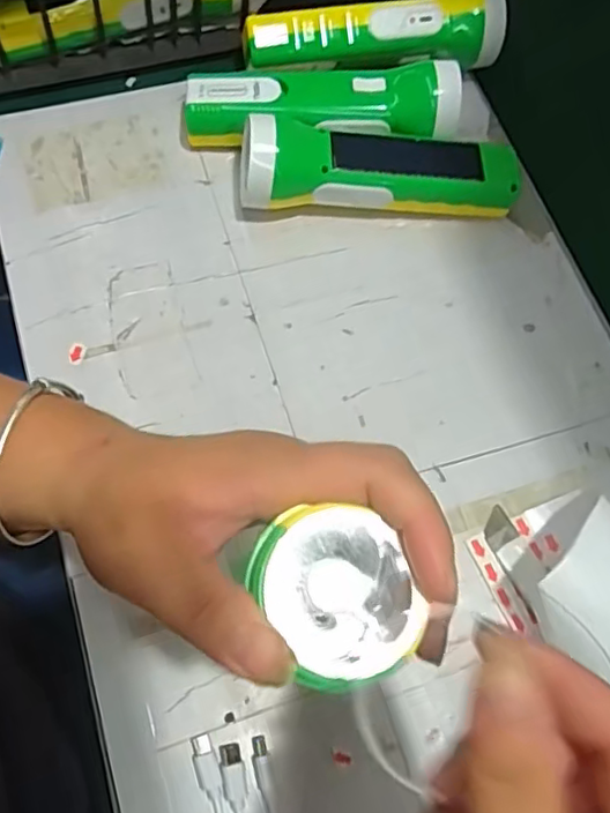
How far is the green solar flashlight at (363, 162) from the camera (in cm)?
41.5
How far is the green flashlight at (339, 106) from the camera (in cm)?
43.0
